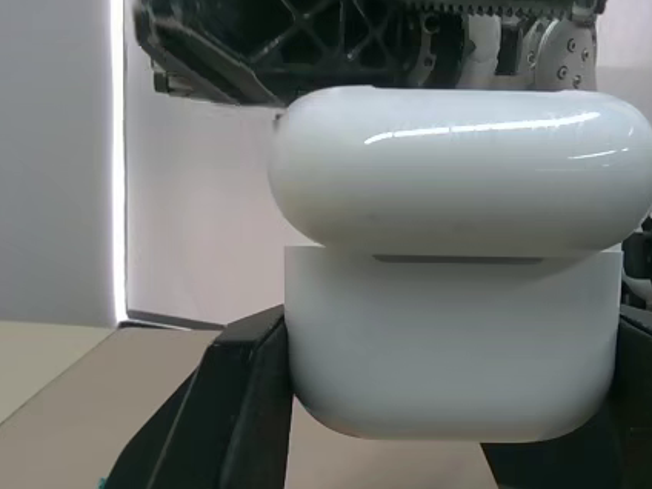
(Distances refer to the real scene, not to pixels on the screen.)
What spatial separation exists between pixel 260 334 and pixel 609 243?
0.05 meters

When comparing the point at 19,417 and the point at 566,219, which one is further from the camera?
the point at 19,417

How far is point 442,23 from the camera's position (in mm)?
136

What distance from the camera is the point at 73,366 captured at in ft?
2.02

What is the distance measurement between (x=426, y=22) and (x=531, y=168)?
74mm

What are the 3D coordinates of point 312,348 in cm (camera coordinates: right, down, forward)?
(-0.2, 1.5, 8.8)

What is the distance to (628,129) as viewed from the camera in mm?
71

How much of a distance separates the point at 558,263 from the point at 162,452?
55 millimetres

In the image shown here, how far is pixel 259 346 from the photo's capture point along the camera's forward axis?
0.08 metres

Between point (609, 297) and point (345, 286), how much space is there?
3.7 cm

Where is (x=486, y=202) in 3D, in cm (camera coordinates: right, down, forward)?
(1.9, -0.5, 7.2)

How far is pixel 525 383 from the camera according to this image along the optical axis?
0.08 m

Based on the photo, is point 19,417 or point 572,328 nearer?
point 572,328

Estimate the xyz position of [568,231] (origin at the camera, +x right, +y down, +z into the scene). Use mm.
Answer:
(30, -2, 73)

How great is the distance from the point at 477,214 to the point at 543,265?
1.5 centimetres

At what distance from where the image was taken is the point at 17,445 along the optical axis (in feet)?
1.50

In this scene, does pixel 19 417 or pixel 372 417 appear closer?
pixel 372 417

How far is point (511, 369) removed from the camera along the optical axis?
8.3 cm

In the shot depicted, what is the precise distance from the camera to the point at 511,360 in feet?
0.27

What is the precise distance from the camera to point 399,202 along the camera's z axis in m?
0.07
